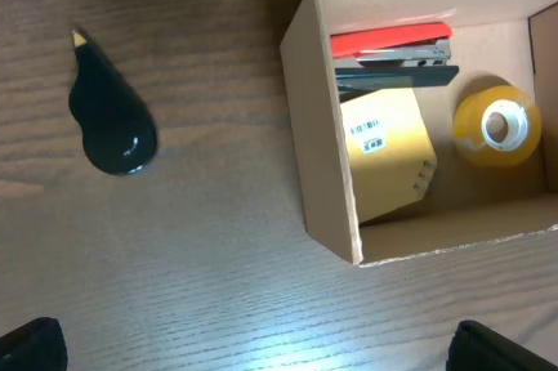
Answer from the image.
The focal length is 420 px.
Question: Assuming grippers parked at each side edge of the image and the closer one picks things up, will the left gripper pick up the tape roll?
Answer: no

Question: In the picture, is moving to the box at pixel (535, 41) from the centre a move away from or towards the left edge?
Answer: away from

Question: Would turning the camera right reduce the error in centring the box at pixel (535, 41)?
Answer: yes

Question: If you had to point to where the tape roll isn't, would you point right or left of centre?
Answer: left

